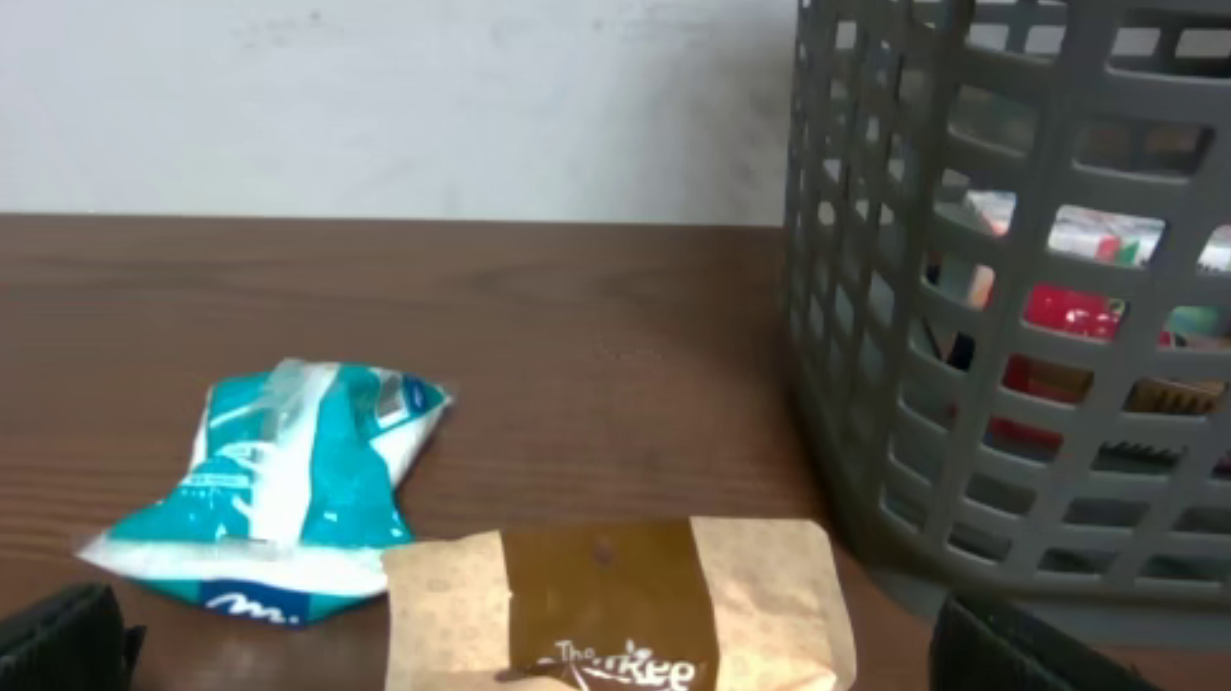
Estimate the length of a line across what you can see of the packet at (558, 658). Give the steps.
Physical size ≈ 14.9 cm
Opposite edges: (391, 658), (854, 658)
Apparent size = 854 - 391 = 463 px
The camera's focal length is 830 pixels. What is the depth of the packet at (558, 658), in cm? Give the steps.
Distance = focal length * physical size / apparent size = 830 * 14.9 / 463 = 26.7 cm
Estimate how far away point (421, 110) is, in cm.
58.6
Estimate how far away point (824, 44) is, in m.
0.32
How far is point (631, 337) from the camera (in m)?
0.48
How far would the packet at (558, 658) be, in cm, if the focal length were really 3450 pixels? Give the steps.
Distance = focal length * physical size / apparent size = 3450 * 14.9 / 463 = 111.0 cm
